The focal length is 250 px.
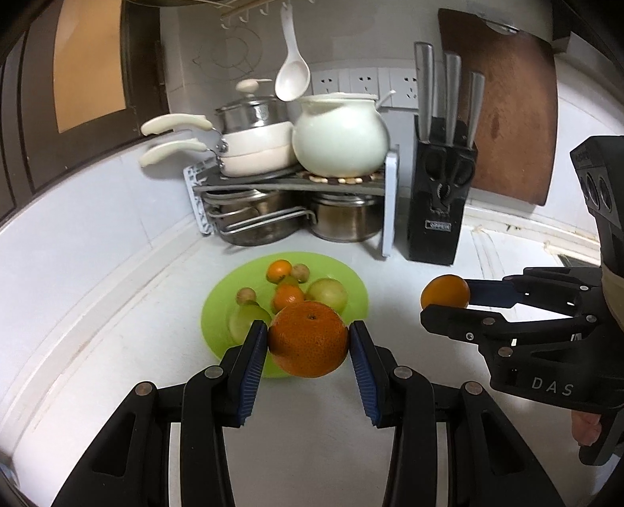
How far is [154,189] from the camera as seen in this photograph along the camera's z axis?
39.7 cm

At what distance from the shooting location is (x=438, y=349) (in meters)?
0.242

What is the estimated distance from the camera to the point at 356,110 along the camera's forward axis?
0.290m

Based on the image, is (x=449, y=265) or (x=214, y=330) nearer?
(x=214, y=330)

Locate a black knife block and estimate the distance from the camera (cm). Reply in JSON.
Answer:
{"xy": [437, 209], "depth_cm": 33.3}

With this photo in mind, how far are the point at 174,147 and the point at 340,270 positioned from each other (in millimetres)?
358

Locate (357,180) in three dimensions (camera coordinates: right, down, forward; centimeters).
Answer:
(6.8, -10.9, 34.8)

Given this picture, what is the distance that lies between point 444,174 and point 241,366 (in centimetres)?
32.4

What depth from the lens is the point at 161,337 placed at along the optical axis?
286mm

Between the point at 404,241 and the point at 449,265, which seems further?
the point at 404,241

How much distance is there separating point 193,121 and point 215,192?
14.4 cm

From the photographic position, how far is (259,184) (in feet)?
1.280

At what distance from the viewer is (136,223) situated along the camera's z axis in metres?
0.372

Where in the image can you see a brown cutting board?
(505, 114)

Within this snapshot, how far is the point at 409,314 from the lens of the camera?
29.4 cm

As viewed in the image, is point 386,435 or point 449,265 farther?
point 449,265

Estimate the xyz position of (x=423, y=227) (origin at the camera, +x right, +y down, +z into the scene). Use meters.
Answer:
(0.173, -0.042, 0.353)

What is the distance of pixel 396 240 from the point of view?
0.445 metres

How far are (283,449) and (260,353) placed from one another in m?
0.151
